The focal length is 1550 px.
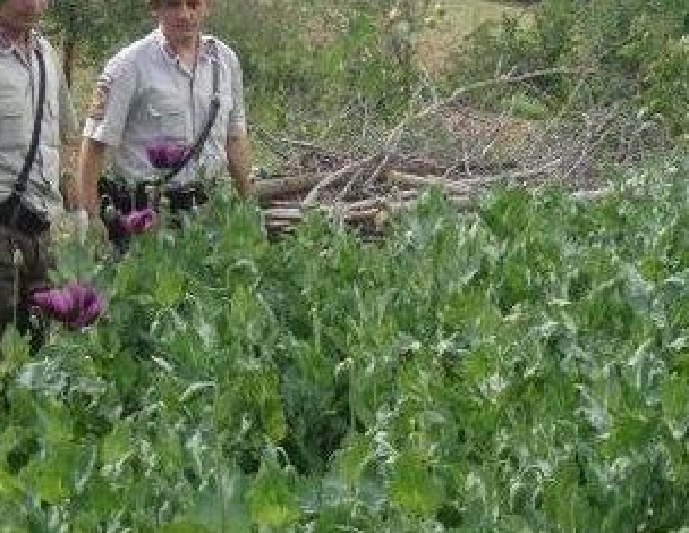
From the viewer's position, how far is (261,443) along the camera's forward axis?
13.0 ft

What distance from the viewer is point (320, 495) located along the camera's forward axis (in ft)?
10.7

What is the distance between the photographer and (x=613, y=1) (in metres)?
17.8

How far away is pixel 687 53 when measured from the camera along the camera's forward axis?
460 inches

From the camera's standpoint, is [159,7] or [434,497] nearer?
[434,497]

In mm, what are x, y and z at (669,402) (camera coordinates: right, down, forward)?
(726, 304, 3437)

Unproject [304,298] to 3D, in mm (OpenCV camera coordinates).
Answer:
(-131, 105, 5170)

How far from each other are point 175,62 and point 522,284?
148 centimetres

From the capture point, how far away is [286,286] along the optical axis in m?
5.35

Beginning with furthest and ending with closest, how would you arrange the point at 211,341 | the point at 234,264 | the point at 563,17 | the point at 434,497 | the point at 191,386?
1. the point at 563,17
2. the point at 234,264
3. the point at 211,341
4. the point at 191,386
5. the point at 434,497

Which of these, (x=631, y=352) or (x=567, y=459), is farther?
(x=631, y=352)

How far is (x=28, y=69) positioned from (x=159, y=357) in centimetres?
113

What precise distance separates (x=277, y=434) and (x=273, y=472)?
94 cm

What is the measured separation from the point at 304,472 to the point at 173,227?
1.75 m

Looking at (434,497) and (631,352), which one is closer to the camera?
(434,497)

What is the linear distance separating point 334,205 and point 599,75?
493cm

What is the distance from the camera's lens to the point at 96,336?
14.3 ft

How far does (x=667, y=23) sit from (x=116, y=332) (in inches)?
396

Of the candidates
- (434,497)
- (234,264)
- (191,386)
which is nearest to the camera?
(434,497)

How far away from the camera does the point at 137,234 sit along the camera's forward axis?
5216 mm

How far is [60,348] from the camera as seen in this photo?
14.0ft

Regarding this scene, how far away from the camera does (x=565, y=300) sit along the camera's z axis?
15.1 feet

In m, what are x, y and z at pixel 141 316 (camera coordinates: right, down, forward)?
(-0.64, 0.16, 4.95)
